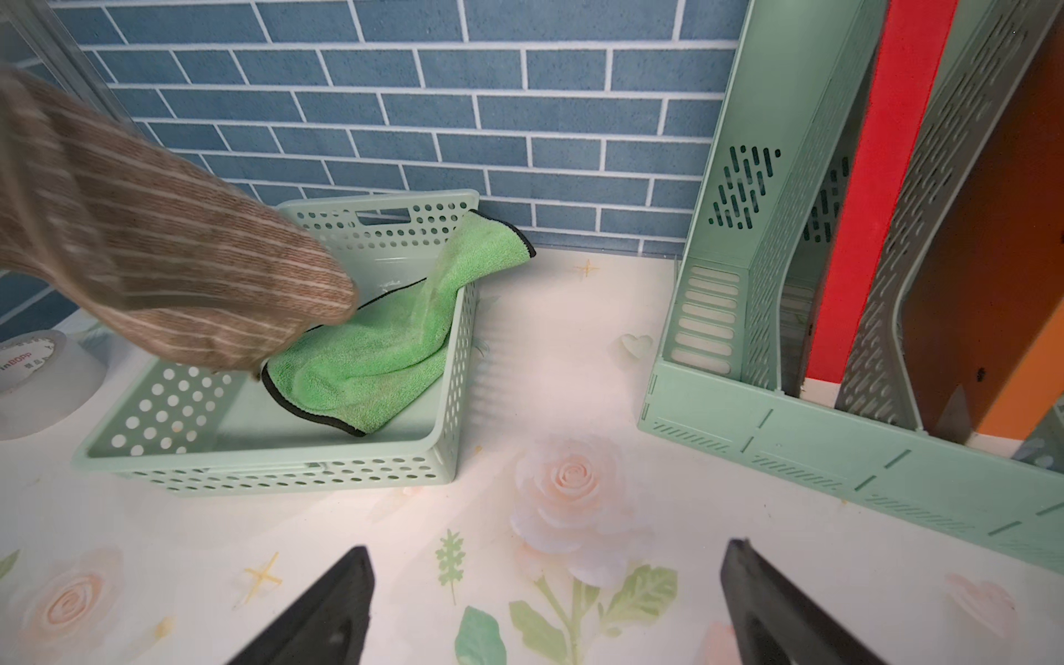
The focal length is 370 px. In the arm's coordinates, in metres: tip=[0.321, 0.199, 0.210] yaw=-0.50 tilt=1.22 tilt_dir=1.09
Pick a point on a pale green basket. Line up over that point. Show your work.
Pale green basket: at (197, 433)
Going straight down, the gripper lands at: (557, 656)
Error right in the image ~ -0.319 m
Error up in the image ~ 0.145 m
Image right, in the arm's axes = (cos(yaw), sin(yaw)) = (cos(-0.50), sin(-0.50)) = (0.878, -0.479)
Image up, in the arm's axes = (-sin(yaw), cos(yaw)) = (0.479, 0.878)
Move = error right * image right + error up * image up = -0.319 * (0.878, -0.479) + 0.145 * (0.479, 0.878) = (-0.211, 0.280) m
New position = tip + move = (0.321, 0.199) + (-0.211, 0.280) = (0.110, 0.479) m
Length of the move = sqrt((-0.211)**2 + 0.280**2) = 0.351 m
Lined up already (within 0.02 m)? 0.351 >= 0.02, so no
